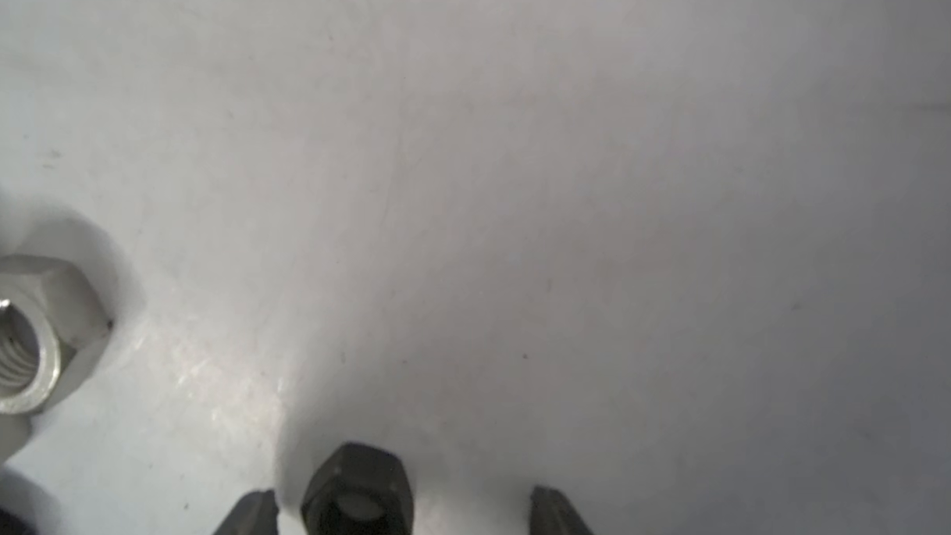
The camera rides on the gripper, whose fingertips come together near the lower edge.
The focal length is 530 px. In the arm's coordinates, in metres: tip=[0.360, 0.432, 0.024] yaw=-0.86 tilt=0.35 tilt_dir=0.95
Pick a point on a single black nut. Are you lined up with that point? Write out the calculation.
Single black nut: at (357, 507)
Where the gripper would land: (412, 520)
Error right in the image ≈ -0.009 m
Error up in the image ≈ 0.003 m
Image right, in the arm's axes = (cos(yaw), sin(yaw)) = (cos(-0.86), sin(-0.86)) = (0.652, -0.758)
Image up, in the arm's axes = (-sin(yaw), cos(yaw)) = (0.758, 0.652)
Move = error right × image right + error up × image up = -0.009 × (0.652, -0.758) + 0.003 × (0.758, 0.652) = (-0.004, 0.009) m
New position = tip + move = (0.360, 0.432) + (-0.004, 0.009) = (0.356, 0.441) m
Distance to move = √((-0.004)² + 0.009²) = 0.010 m
Lined up (within 0.02 m)? 0.010 < 0.02, so yes
